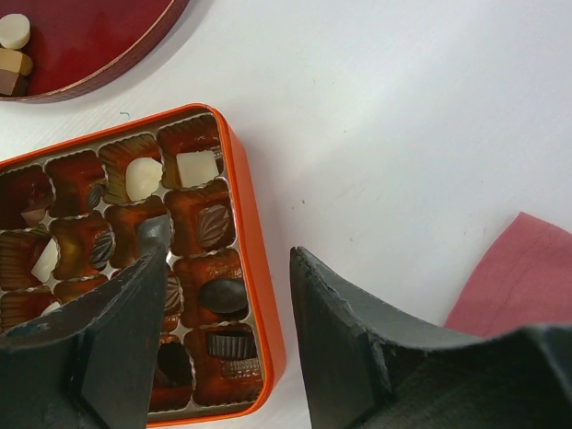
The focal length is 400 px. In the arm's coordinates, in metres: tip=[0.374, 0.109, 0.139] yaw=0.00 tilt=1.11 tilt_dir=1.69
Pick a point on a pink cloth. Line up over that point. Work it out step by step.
Pink cloth: pixel (543, 279)
Going straight down, the gripper lands at: (265, 269)
Gap right in the image: about 0.159 m
Gap up in the image: about -0.008 m
Image right, in the arm's axes = (cos(yaw), sin(yaw)) = (cos(0.00), sin(0.00)) = (1.000, 0.000)
Image up, in the arm's axes = (-sin(yaw), cos(yaw)) = (0.000, 1.000)
Move = gap right * image right + gap up * image up = 0.159 * (1.000, 0.000) + (-0.008) * (0.000, 1.000) = (0.159, -0.008) m
Target = tip + move = (0.374, 0.109) + (0.159, -0.008) = (0.533, 0.101) m
Distance to move = sqrt(0.159^2 + (-0.008)^2) = 0.159 m
Lined up before the move (within 0.02 m)? 0.159 >= 0.02, so no
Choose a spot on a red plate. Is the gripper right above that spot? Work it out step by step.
Red plate: pixel (101, 26)
Going straight down, the gripper lands at: (265, 269)
Gap right in the image: about -0.143 m
Gap up in the image: about 0.212 m
Image right, in the arm's axes = (cos(yaw), sin(yaw)) = (cos(0.00), sin(0.00)) = (1.000, 0.000)
Image up, in the arm's axes = (-sin(yaw), cos(yaw)) = (0.000, 1.000)
Move = gap right * image right + gap up * image up = -0.143 * (1.000, 0.000) + 0.212 * (0.000, 1.000) = (-0.143, 0.212) m
Target = tip + move = (0.374, 0.109) + (-0.143, 0.212) = (0.231, 0.321) m
Distance to move = sqrt((-0.143)^2 + 0.212^2) = 0.256 m
Lined up (within 0.02 m)? 0.256 >= 0.02, so no
